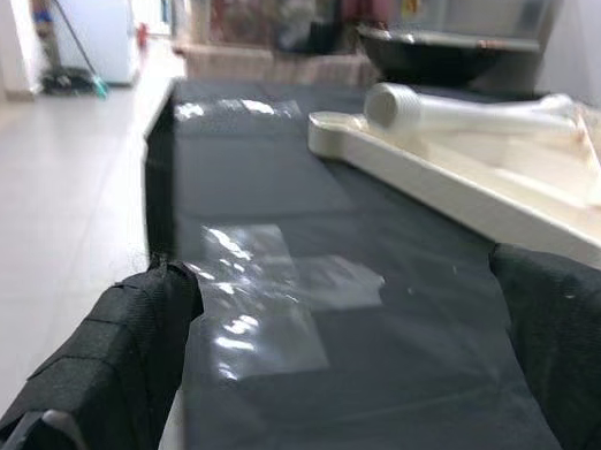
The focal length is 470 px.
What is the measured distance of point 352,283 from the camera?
0.958ft

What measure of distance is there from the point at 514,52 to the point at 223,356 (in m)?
0.969

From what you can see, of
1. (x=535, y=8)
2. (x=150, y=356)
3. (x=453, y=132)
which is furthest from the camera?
(x=535, y=8)

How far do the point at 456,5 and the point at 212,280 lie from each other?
851mm

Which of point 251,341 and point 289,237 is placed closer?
point 251,341

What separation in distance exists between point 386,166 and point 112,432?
37.9 cm

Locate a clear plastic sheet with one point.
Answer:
[258, 305]

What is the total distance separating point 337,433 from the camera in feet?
0.636

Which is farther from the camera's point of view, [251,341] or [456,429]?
[251,341]

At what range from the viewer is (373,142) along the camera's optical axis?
0.429 meters

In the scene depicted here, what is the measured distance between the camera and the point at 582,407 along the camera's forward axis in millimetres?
72

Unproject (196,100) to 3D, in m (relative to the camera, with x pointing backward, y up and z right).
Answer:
(-0.647, 0.172, -0.144)

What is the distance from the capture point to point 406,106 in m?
0.420

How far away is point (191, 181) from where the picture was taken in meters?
0.413

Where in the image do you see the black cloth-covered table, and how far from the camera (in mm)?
[403, 409], 207 mm

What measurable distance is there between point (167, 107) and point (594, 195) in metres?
0.654

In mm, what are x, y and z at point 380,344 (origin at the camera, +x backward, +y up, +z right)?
(-245, -63, 42)

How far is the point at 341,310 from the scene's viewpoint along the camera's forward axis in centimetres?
26.8

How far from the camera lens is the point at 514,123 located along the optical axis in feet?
1.654
